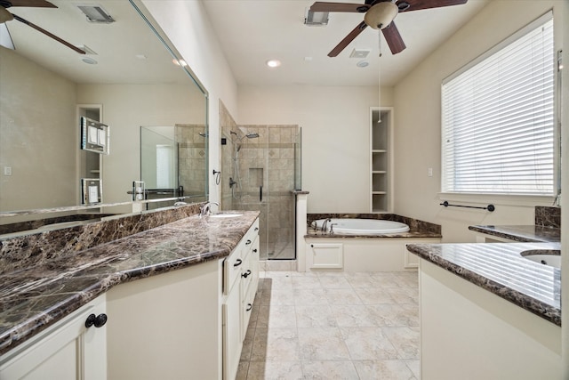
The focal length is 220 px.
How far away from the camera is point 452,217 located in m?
2.62

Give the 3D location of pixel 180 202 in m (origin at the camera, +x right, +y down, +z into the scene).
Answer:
(-0.82, 0.10, 1.75)

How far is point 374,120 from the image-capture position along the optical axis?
406cm

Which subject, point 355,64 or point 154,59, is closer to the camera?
point 154,59

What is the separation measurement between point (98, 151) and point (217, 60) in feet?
6.78

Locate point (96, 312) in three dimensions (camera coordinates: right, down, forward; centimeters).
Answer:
(-53, 35, 63)

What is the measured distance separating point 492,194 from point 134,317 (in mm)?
2822

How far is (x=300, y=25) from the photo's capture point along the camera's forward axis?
2357 millimetres

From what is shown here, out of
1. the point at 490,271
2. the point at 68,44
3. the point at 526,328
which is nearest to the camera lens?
the point at 526,328

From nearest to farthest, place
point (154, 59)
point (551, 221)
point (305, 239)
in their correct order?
1. point (154, 59)
2. point (551, 221)
3. point (305, 239)

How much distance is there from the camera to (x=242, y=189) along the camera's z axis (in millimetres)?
3355

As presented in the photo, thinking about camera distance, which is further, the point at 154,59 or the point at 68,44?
the point at 154,59

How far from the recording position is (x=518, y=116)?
1.88 metres

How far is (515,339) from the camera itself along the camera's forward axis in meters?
0.55

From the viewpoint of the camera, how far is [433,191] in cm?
293

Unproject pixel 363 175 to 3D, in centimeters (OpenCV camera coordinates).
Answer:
(137, -25, 389)

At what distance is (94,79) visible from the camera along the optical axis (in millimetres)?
940

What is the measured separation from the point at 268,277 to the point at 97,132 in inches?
93.4

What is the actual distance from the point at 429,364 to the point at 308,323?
1.10m

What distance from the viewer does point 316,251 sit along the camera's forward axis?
2953 millimetres

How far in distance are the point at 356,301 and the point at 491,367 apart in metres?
1.70

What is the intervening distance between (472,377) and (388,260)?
244 cm

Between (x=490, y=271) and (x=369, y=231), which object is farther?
(x=369, y=231)
